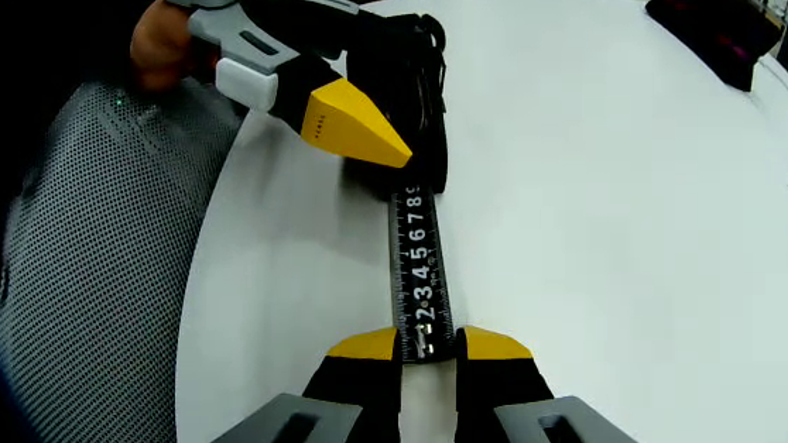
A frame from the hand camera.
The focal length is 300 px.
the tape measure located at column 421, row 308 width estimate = 2.2 cm.
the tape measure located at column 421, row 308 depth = 10.9 cm.
